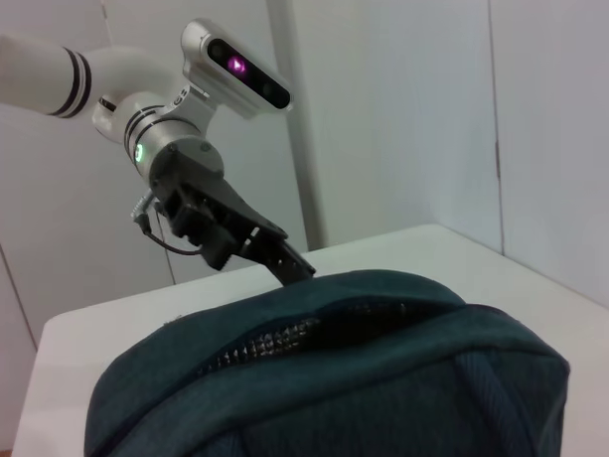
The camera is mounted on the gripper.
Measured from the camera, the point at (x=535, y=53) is 0.614m away.
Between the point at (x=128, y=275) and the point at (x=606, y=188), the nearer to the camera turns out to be the point at (x=606, y=188).
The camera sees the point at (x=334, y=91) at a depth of 1.157m.
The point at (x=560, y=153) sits 0.616m from the camera.
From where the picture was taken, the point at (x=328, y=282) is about 0.323m away.
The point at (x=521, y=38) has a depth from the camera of 0.630m.
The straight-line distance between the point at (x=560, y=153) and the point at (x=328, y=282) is 0.399m.
